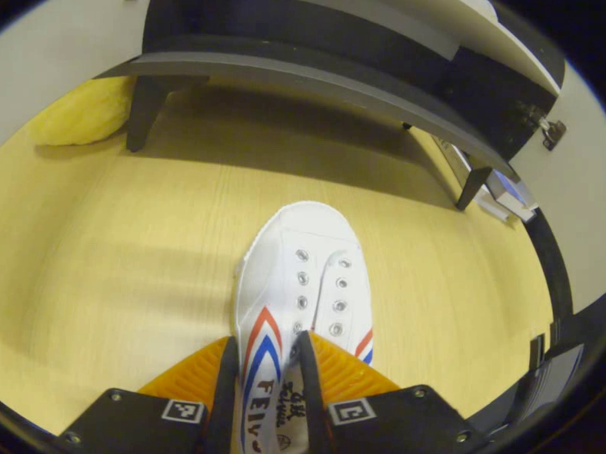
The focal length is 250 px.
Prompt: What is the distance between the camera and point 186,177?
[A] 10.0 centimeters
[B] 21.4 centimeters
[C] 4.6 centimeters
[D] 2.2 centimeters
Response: [B]

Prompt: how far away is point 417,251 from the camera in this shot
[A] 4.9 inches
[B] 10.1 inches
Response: [B]

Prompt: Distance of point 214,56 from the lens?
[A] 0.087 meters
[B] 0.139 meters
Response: [B]

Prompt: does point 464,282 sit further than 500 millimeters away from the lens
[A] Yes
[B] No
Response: [B]

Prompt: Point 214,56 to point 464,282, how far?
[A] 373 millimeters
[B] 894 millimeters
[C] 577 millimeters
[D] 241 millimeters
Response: [A]

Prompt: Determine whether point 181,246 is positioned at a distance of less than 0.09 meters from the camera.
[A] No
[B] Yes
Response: [A]

